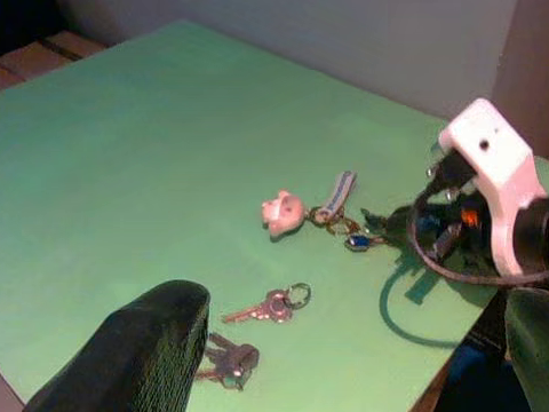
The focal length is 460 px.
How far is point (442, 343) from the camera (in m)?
0.334
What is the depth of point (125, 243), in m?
0.396
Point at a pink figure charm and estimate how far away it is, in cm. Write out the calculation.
Pixel: (283, 213)
Edges: (264, 222), (301, 202)
Span in the image = sqrt((301 - 264)^2 + (222 - 202)^2) = 42 px
Real span ≈ 3.6 cm
Distance from the camera = focal length * real span / span in the image = 460 * 3.6 / 42 = 39.4 cm
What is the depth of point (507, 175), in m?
0.275
